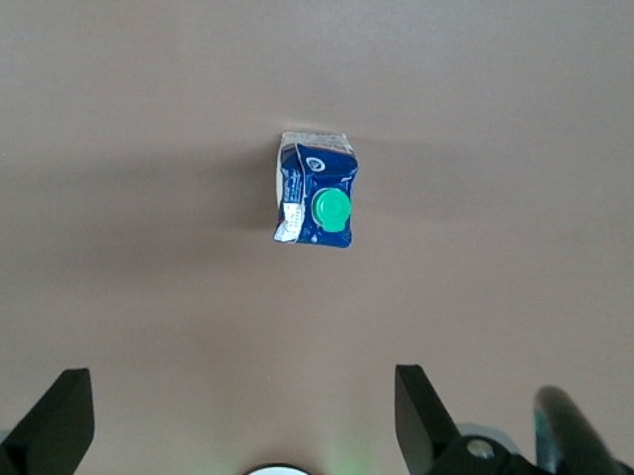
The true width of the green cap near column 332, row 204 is 1.2 inches.
